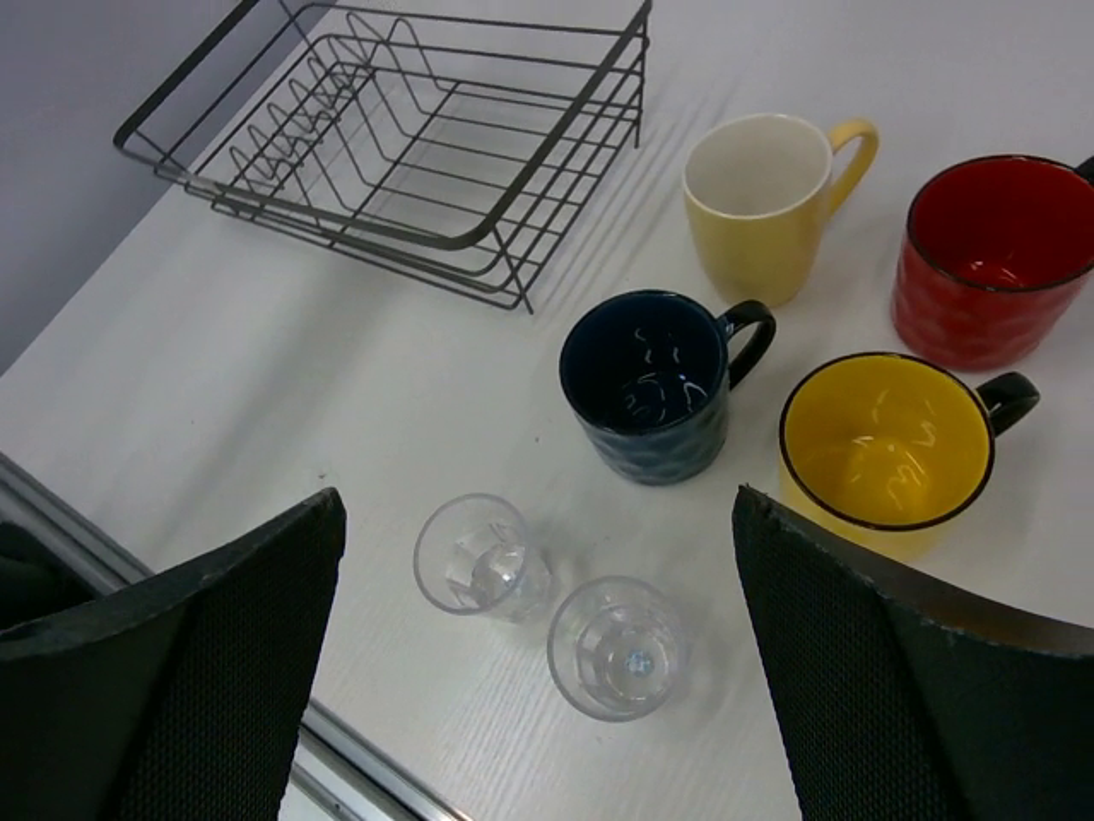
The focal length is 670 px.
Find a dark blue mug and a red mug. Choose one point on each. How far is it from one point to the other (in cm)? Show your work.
Dark blue mug: at (646, 375), depth ≈ 41.3 cm
Red mug: at (997, 255), depth ≈ 38.3 cm
Offset in the image plane ≈ 21.1 cm
Depth offset = 41.3 - 38.3 = 3.0 cm
Straight-line distance = √(offset in the image plane² + depth offset²) = √(21.1² + 3.0²) = 21.3 cm
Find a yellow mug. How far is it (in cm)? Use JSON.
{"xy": [761, 195], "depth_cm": 40.7}
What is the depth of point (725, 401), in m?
0.354
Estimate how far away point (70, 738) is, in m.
0.063
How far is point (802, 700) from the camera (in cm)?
10.9
